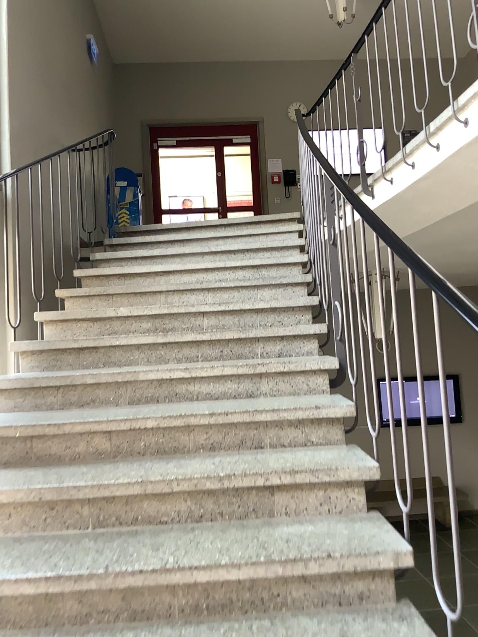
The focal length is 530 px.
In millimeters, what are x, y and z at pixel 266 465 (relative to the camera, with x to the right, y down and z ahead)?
(98, 531, 1833)

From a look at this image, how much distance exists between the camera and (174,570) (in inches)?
55.9

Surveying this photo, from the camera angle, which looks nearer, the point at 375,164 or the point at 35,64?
the point at 375,164

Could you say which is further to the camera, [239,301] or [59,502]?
[239,301]

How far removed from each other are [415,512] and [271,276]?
2100 millimetres

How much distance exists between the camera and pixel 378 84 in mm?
3367

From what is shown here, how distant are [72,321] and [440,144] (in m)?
2.22

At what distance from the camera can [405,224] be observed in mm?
3707

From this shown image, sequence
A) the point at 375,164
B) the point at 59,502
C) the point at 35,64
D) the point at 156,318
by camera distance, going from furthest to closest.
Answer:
the point at 35,64 > the point at 375,164 > the point at 156,318 > the point at 59,502

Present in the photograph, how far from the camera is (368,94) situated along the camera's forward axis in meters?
3.51

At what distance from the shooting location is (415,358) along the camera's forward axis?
1.38 meters

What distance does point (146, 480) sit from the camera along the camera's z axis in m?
1.80

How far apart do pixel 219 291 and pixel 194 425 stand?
1.31m

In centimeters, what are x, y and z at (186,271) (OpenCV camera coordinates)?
(-35, -27, 358)

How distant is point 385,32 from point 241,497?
2815 mm

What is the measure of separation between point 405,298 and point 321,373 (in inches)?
39.1

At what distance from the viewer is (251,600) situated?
1.47m

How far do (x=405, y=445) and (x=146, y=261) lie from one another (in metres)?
2.61

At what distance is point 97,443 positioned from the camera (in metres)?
2.06

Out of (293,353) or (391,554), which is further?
(293,353)

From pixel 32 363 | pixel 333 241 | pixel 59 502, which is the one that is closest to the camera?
pixel 59 502

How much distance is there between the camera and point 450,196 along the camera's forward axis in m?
3.12

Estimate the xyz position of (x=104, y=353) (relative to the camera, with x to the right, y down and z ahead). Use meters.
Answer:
(-0.69, 0.22, 2.75)
